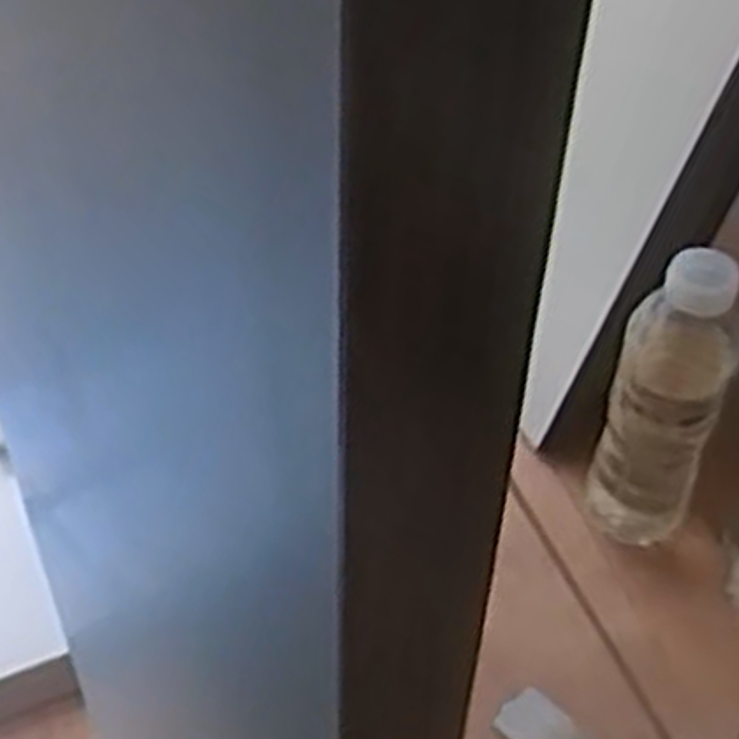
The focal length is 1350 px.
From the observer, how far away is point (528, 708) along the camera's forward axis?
667 mm

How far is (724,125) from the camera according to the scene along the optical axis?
79.2 cm

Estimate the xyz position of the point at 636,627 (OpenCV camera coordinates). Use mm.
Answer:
(142, 137, 709)

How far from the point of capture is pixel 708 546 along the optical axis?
2.423 feet

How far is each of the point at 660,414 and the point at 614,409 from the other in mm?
44

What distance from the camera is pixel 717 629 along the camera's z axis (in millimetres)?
714

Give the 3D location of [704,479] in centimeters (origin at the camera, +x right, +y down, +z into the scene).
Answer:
(19.7, 6.5, 79.0)

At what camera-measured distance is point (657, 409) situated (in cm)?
65.4

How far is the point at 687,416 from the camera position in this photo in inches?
25.79

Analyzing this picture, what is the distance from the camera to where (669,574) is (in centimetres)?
74.2

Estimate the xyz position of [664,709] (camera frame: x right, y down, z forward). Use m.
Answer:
(0.151, 0.174, 0.676)

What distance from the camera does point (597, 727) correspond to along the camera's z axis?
67.5 cm

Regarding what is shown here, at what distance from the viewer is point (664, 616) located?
2.380 feet
